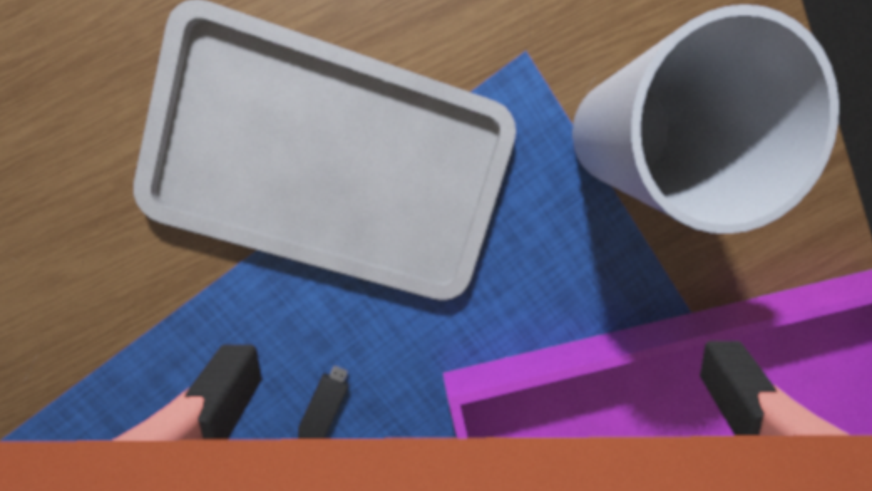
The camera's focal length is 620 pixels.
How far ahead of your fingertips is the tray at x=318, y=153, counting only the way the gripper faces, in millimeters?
It's 171mm.
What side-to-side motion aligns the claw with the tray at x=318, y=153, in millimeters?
Looks like 78mm to the left.
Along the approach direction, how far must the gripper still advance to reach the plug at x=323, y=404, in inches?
5.5in in the pointing direction.
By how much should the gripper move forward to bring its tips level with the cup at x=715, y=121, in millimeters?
It's 155mm.
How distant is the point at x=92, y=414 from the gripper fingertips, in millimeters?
The fingertips are 263mm from the point at x=92, y=414.
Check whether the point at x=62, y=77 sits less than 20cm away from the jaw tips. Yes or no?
No
